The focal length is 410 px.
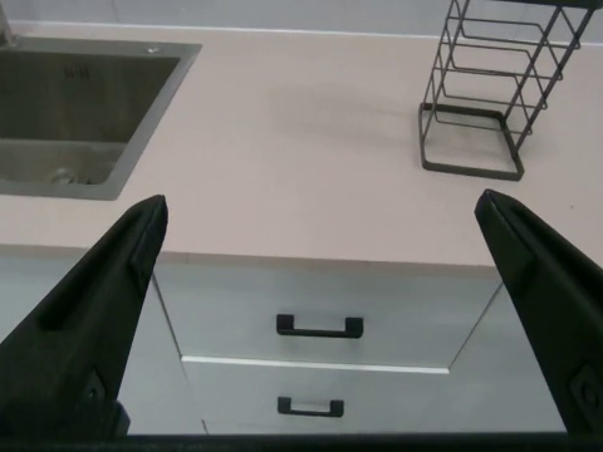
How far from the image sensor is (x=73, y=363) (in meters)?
0.07

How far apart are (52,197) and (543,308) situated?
47.6cm

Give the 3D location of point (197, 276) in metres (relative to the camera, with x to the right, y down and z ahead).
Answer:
(-0.110, 0.054, 0.434)

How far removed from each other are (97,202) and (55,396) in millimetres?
417

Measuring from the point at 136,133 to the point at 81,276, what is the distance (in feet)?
1.61

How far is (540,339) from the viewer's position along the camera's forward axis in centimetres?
9.9

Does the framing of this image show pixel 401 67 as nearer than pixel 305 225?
No

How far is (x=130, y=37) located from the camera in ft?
2.54

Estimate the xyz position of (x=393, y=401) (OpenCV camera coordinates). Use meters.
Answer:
(0.144, 0.274, 0.640)

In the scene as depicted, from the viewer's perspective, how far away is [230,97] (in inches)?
24.34

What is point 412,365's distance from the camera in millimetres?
562

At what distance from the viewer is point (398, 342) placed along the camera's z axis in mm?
520

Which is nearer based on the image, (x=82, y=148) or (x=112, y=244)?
(x=112, y=244)

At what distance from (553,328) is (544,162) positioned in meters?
0.52

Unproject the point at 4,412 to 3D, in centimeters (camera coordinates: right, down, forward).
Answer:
(-4.6, 2.9, 6.3)

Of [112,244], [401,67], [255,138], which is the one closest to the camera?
[112,244]

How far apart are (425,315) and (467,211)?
0.419 ft

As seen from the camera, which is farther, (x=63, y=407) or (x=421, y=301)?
(x=421, y=301)

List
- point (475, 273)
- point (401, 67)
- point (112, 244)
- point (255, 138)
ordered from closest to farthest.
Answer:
point (112, 244) < point (475, 273) < point (255, 138) < point (401, 67)

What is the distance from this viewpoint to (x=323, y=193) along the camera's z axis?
0.47m

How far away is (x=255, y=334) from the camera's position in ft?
1.70

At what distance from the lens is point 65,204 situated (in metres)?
0.43

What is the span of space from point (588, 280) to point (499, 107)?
62.8 centimetres
